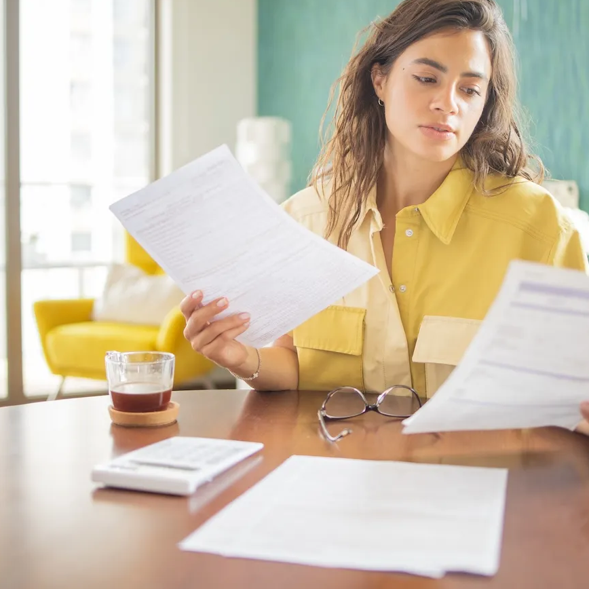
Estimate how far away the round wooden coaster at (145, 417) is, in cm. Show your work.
Endpoints: (109, 417), (178, 413)
Actual size ~ 10.3 cm
Size in the image = sqrt((178 - 109)**2 + (417 - 413)**2) = 69 px
Focal length ~ 870 px
Distance from the camera = focal length * actual size / size in the image = 870 * 10.3 / 69 = 129.9 cm
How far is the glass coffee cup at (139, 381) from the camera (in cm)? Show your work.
Endpoints: (107, 381), (173, 381)
Actual size ~ 10.1 cm
Size in the image = 173 - 107 = 66 px
Distance from the camera = focal length * actual size / size in the image = 870 * 10.1 / 66 = 133.1 cm
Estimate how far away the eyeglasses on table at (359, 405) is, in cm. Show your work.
Endpoints: (319, 423), (415, 390)
Actual size ~ 16.5 cm
Size in the image = sqrt((415 - 319)**2 + (423 - 390)**2) = 102 px
Distance from the camera = focal length * actual size / size in the image = 870 * 16.5 / 102 = 140.7 cm
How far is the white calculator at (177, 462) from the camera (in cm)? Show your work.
Endpoints: (91, 477), (262, 444)
Actual size ~ 20.9 cm
Size in the image = sqrt((262 - 91)**2 + (477 - 444)**2) = 174 px
Distance from the camera = focal length * actual size / size in the image = 870 * 20.9 / 174 = 104.5 cm
